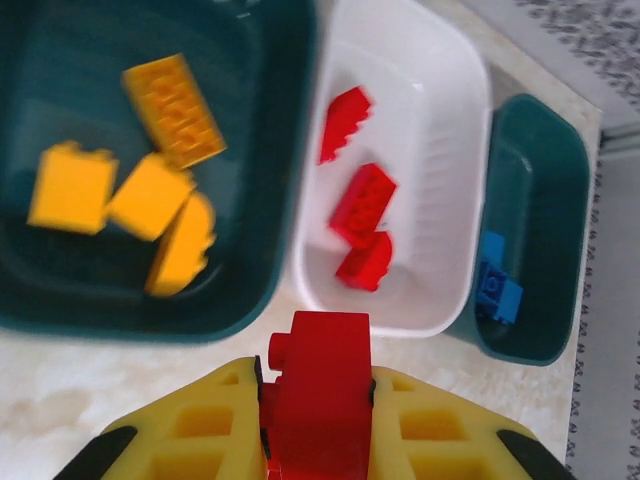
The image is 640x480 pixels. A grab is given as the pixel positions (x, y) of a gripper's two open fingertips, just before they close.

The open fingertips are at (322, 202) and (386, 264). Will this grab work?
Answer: Yes

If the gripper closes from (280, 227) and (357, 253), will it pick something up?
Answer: No

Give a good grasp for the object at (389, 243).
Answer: [[320, 233], [380, 226]]

